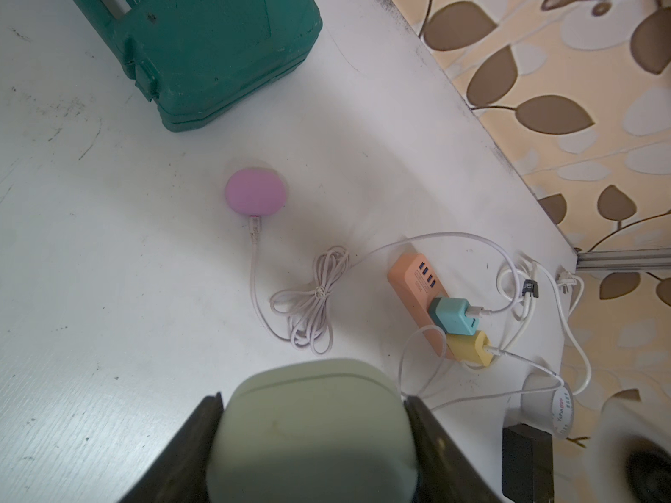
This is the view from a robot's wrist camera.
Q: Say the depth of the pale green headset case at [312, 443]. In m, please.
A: 0.068 m.
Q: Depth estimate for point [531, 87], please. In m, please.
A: 0.497 m, roughly.
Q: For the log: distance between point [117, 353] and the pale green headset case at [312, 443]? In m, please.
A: Close to 0.234 m.
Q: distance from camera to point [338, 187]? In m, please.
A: Around 0.358 m.
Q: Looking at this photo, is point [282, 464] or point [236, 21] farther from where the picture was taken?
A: Point [236, 21] is further away.
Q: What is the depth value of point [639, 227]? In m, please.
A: 0.653 m from the camera.
